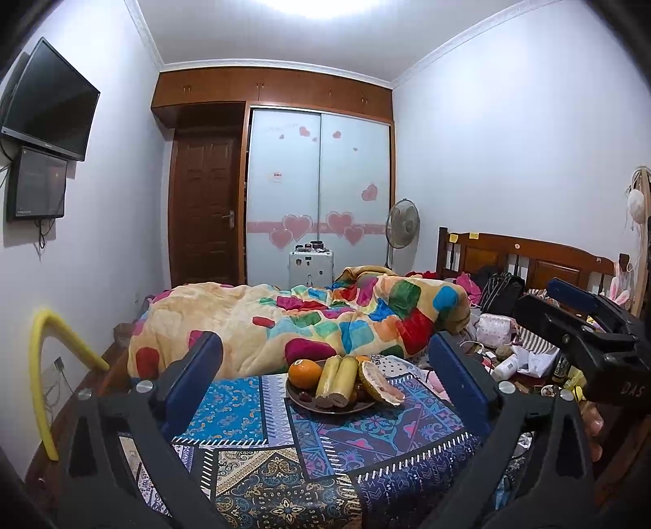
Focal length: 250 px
please estimate depth for the colourful blanket at pixel (x=326, y=318)
(Unit: centimeters) Return JSON. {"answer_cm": 92.5}
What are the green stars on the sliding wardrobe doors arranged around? The wardrobe doors are decorated with pink hearts, not green stars.
Which has the larger depth value, the dark plate at pixel (x=326, y=409) or the spot at (x=458, y=384)? Return JSON. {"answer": "dark plate at pixel (x=326, y=409)"}
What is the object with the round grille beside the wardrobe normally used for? Blowing air to cool people
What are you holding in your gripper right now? Nothing
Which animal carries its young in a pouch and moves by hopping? A kangaroo
Let me know the depth of the spot at (x=200, y=116). (Unit: centimeters) Return JSON. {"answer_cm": 210.4}
